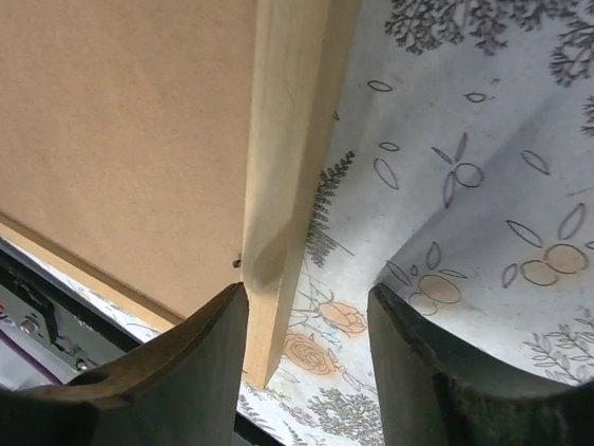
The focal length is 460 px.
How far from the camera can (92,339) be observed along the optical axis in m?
0.328

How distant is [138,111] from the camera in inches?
5.66

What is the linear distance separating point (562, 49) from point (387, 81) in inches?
1.38

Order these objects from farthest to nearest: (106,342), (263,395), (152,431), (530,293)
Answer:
(106,342)
(263,395)
(530,293)
(152,431)

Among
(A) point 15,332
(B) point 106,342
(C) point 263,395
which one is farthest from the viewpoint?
(A) point 15,332

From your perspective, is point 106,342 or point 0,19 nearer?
point 0,19

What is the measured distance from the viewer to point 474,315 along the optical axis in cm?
13.5

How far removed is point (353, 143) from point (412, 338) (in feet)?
0.170

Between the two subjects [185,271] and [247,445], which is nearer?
[185,271]

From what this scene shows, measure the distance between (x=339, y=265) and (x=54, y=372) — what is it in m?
0.407

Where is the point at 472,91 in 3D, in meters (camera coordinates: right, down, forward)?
(0.037, -0.028, 0.095)

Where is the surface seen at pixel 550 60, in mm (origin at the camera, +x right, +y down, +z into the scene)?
(48, -30, 85)

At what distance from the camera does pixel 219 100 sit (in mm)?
125

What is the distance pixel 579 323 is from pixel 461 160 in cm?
5.6

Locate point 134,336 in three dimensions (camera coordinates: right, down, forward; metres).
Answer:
(-0.105, 0.074, 0.296)

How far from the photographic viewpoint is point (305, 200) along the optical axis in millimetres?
131

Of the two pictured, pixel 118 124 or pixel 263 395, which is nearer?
pixel 118 124

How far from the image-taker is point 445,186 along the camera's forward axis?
11.2cm

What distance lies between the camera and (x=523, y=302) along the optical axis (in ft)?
0.401

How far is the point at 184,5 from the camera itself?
0.113m

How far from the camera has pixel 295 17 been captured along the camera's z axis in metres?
0.094

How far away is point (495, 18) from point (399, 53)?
20 millimetres

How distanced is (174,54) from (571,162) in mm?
100
